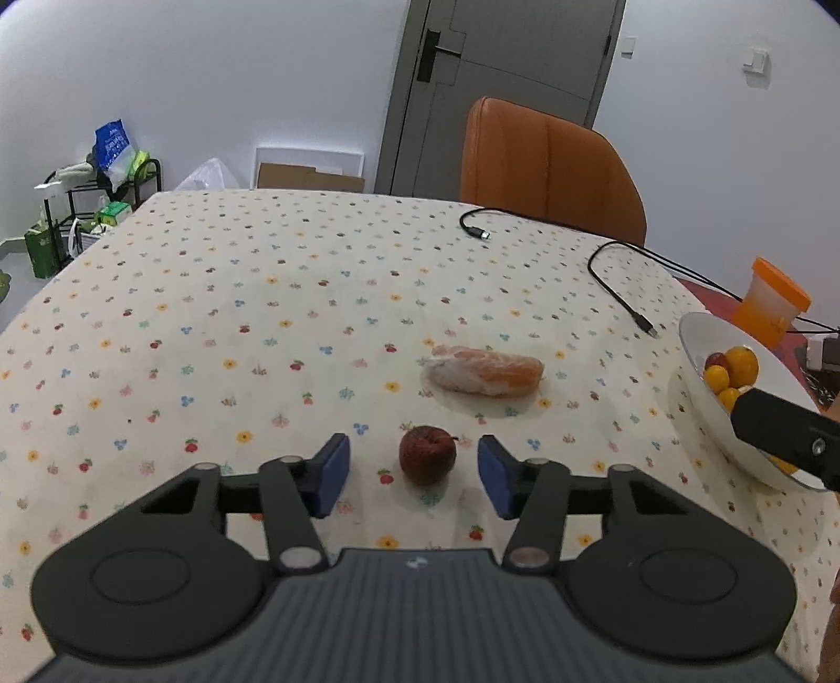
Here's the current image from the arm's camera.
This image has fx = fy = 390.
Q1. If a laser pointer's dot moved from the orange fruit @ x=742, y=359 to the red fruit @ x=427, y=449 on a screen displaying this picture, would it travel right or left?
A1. left

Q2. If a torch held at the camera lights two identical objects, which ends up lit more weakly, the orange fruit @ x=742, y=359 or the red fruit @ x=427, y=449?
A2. the orange fruit

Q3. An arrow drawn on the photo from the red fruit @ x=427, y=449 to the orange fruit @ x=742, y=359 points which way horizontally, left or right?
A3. right

